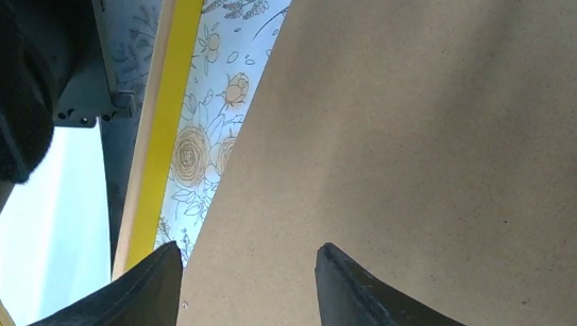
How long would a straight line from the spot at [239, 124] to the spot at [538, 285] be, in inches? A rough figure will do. 6 inches
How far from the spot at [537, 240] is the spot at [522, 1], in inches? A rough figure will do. 3 inches
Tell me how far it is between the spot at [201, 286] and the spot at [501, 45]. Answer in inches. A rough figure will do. 8 inches
